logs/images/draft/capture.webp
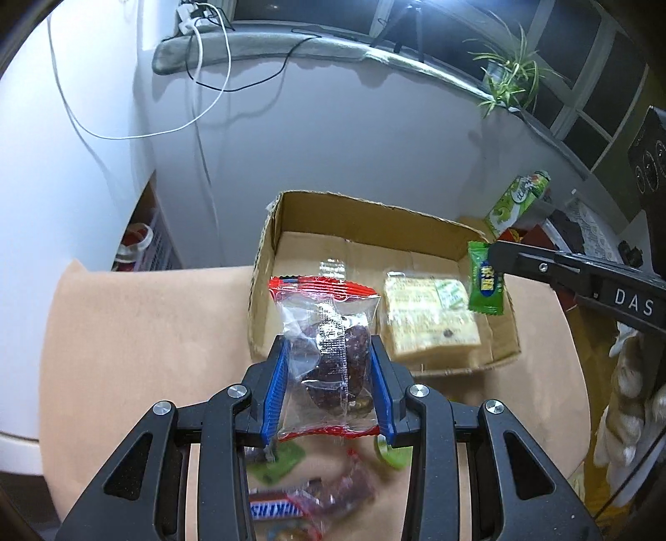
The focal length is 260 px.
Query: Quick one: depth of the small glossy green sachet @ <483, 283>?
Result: 13.0 cm
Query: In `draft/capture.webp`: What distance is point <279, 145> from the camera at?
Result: 52.5 cm
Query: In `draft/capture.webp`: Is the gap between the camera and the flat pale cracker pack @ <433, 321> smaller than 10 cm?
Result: No
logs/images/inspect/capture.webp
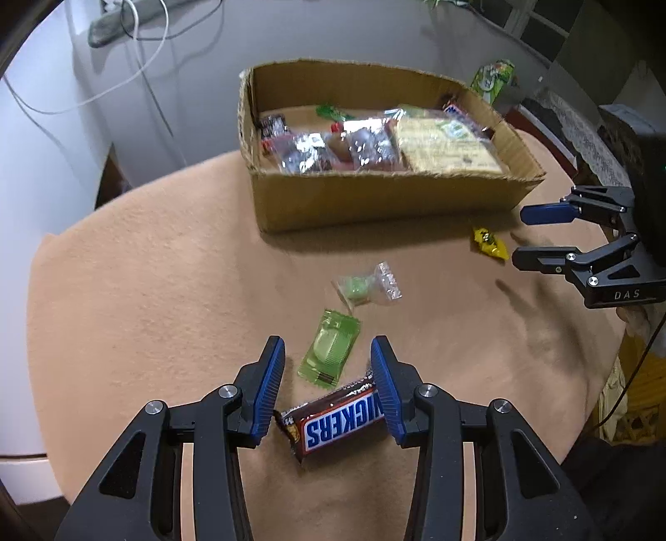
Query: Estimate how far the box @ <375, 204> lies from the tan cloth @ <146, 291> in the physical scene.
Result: 16.5 cm
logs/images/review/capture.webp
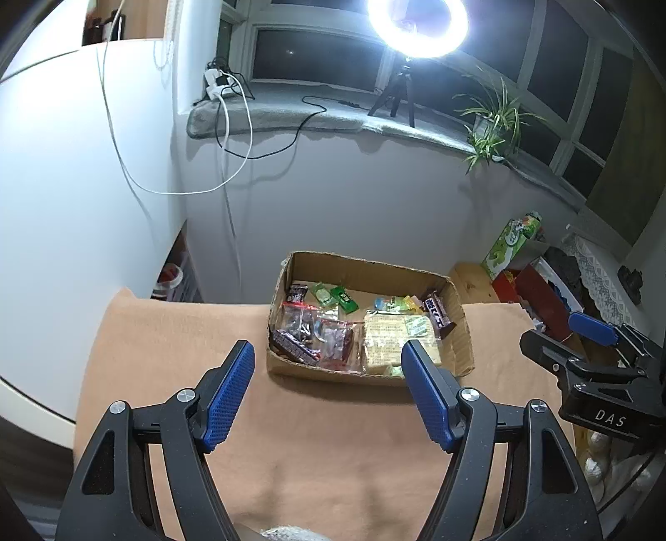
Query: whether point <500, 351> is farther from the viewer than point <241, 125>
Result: No
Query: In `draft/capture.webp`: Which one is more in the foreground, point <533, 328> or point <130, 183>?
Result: Point <533, 328>
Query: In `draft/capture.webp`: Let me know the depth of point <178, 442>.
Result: 5.6 cm
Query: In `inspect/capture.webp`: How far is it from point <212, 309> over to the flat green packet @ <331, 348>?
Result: 7.7 cm
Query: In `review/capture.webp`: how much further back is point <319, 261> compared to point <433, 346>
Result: 6.1 cm
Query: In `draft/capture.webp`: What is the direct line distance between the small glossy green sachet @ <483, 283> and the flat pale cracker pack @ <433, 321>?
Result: 10.0 cm
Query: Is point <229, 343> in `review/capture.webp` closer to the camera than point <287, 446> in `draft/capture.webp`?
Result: No
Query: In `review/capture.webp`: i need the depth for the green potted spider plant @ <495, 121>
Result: 48.1 cm
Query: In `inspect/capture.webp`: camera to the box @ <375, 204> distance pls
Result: 15.4 cm
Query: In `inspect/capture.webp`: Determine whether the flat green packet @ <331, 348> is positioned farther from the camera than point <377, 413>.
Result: Yes
